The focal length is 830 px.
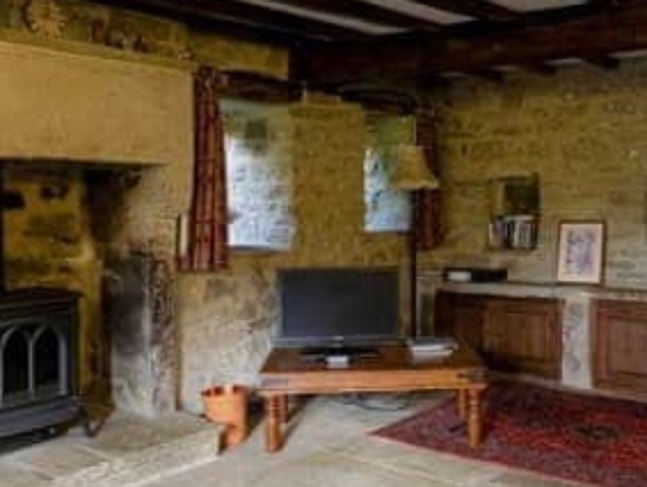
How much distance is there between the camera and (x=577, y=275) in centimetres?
571

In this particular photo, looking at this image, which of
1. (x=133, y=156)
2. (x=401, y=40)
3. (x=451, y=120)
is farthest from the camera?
(x=451, y=120)

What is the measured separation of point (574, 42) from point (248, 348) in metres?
2.62

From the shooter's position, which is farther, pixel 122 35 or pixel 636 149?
pixel 636 149

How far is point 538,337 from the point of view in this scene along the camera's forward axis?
5789 millimetres

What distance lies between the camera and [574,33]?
4215 mm

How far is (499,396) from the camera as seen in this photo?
5.40m

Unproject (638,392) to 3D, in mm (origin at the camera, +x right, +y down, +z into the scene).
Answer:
(2047, 948, 5397)

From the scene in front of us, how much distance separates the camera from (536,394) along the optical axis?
5.47 metres

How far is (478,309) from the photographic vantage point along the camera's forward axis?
6.09 m

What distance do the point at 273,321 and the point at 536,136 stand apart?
233cm

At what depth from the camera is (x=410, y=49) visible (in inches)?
189

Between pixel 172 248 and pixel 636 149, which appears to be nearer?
pixel 172 248

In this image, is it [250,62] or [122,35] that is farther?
[250,62]

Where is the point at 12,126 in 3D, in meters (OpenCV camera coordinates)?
(-1.33, -0.51, 3.57)

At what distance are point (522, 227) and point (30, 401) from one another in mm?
3631

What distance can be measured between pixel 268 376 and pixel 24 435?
117cm

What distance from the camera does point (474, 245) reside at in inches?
248

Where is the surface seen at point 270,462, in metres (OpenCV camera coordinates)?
(-0.25, 1.05, 4.19)

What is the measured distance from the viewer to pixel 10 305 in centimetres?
372

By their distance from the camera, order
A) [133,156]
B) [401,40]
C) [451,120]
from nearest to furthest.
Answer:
[133,156] < [401,40] < [451,120]

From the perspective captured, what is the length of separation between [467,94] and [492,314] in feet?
5.48

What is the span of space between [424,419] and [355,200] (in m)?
1.60
